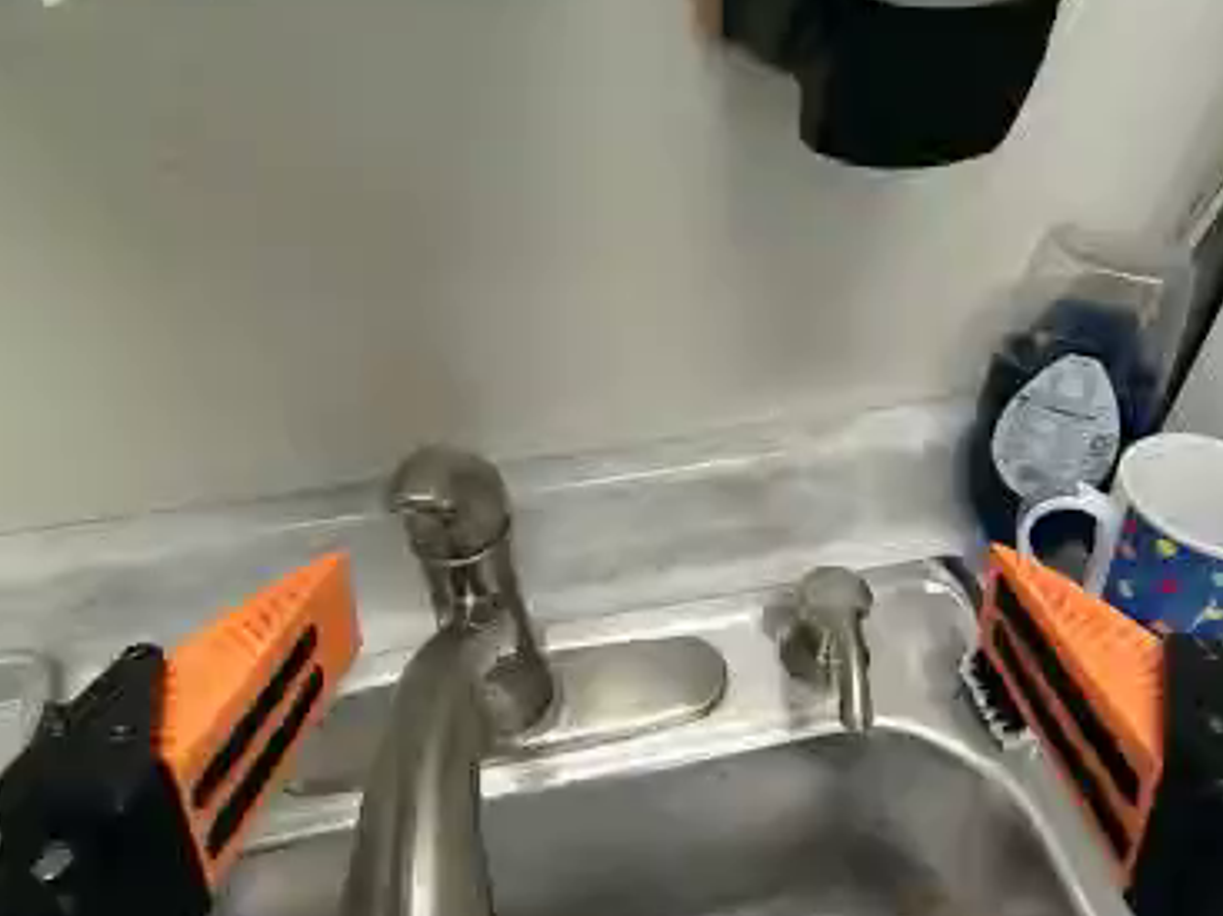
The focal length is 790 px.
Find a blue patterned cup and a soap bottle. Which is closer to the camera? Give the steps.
Blue patterned cup: pixel (1204, 521), depth ≈ 39.2 cm
Soap bottle: pixel (1071, 401), depth ≈ 43.3 cm
Comparison: 39.2 < 43.3
Answer: blue patterned cup
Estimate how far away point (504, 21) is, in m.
0.335
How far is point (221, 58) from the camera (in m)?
0.320
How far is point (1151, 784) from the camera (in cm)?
11.7
